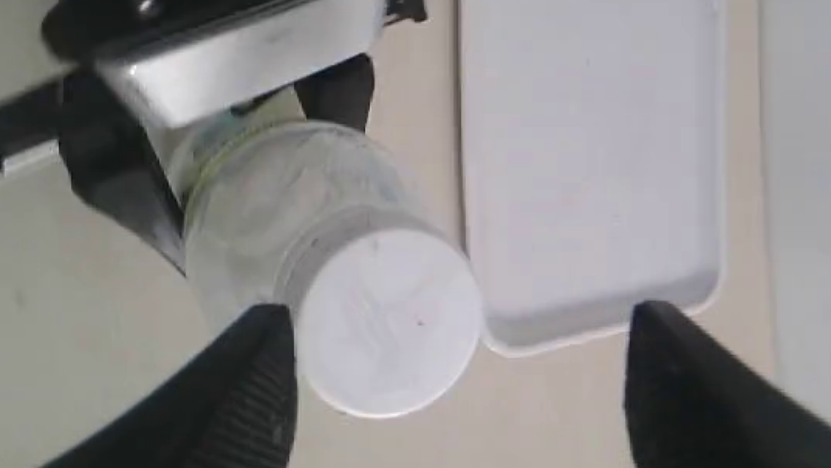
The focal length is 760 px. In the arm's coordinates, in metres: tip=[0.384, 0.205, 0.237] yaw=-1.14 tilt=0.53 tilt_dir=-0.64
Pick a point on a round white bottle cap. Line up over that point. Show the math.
Round white bottle cap: at (387, 315)
Where the gripper would land: (382, 299)
Gap right in the image ≈ 0.001 m
Gap up in the image ≈ -0.003 m
Image right, in the arm's axes = (cos(yaw), sin(yaw)) = (cos(-1.14), sin(-1.14)) = (0.418, -0.909)
Image up, in the arm's axes = (-sin(yaw), cos(yaw)) = (0.909, 0.418)
Move = gap right × image right + gap up × image up = 0.001 × (0.418, -0.909) + (-0.003) × (0.909, 0.418) = (-0.002, -0.002) m
Goal = tip + move = (0.384, 0.205) + (-0.002, -0.002) = (0.382, 0.203) m
Length of the move = √((-0.002)² + (-0.002)²) = 0.003 m
Already lined up (within 0.02 m)? 0.003 < 0.02, so yes
